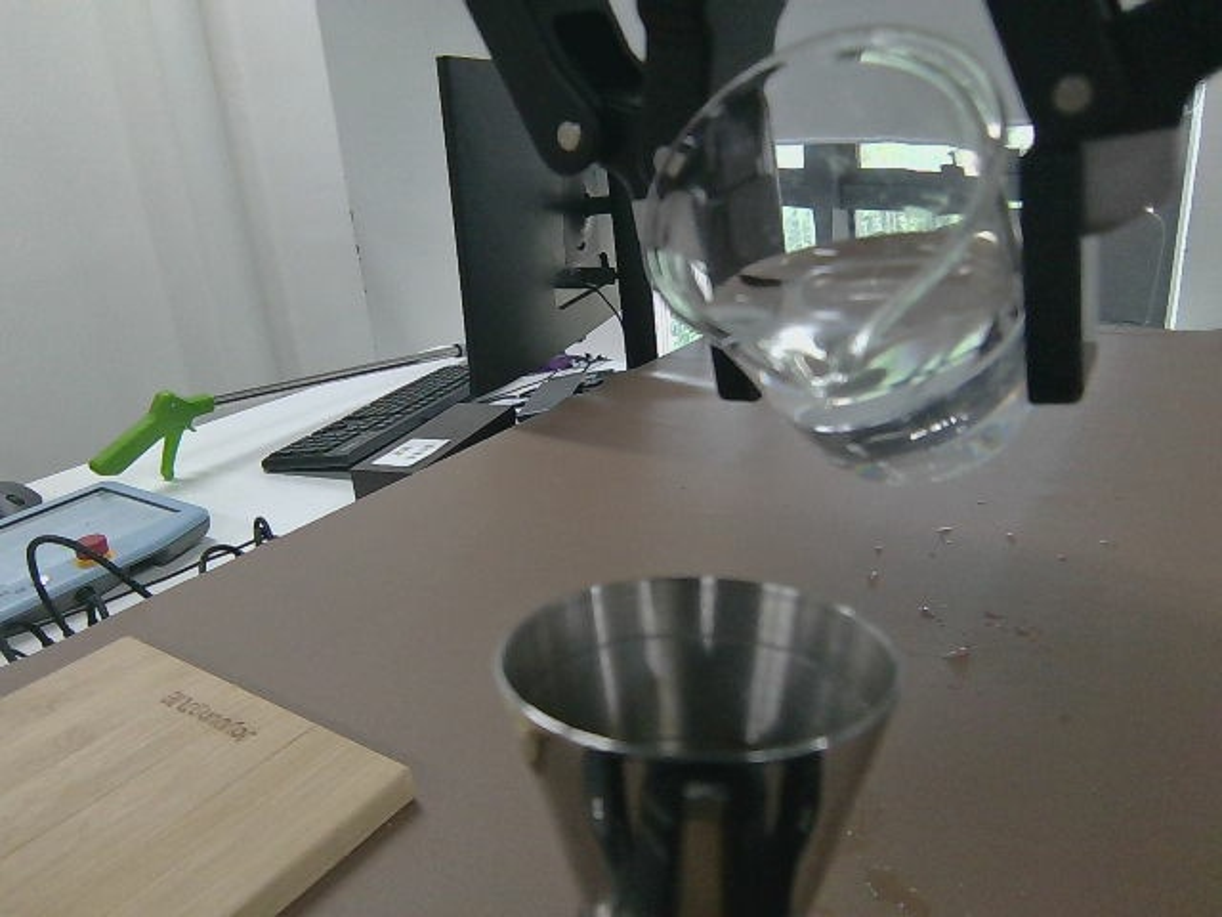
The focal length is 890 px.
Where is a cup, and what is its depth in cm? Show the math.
Pixel: (829, 228)
Edge pixels: (649, 267), (1017, 247)
Span in pixels = √((1017 − 649)² + (267 − 247)²) = 369 px
Actual span ≈ 5.2 cm
Distance = focal length × actual span / span in pixels = 890 × 5.2 / 369 = 12.5 cm
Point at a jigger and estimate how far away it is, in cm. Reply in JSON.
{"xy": [701, 715], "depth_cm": 24.0}
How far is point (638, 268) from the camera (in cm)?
107.3
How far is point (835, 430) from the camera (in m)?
0.129
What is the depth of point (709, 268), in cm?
13.1
